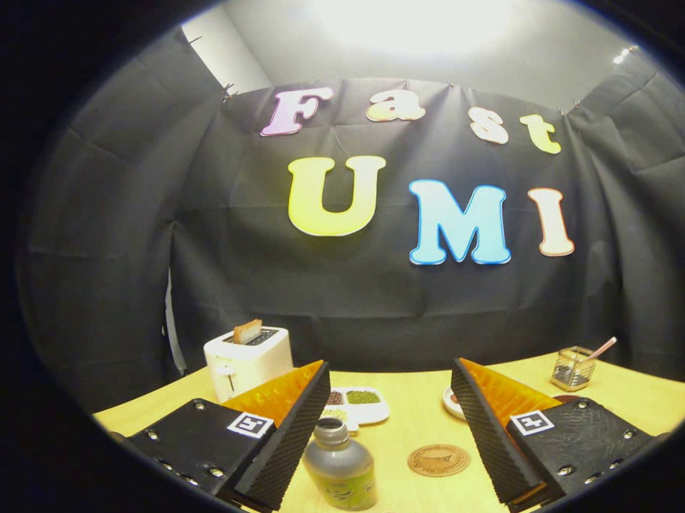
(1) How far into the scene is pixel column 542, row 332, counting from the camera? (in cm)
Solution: 57.9 cm
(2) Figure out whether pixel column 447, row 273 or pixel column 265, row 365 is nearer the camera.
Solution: pixel column 265, row 365
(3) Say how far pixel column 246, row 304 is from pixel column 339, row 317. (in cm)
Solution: 30.3 cm
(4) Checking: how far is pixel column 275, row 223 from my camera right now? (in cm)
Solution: 75.7 cm
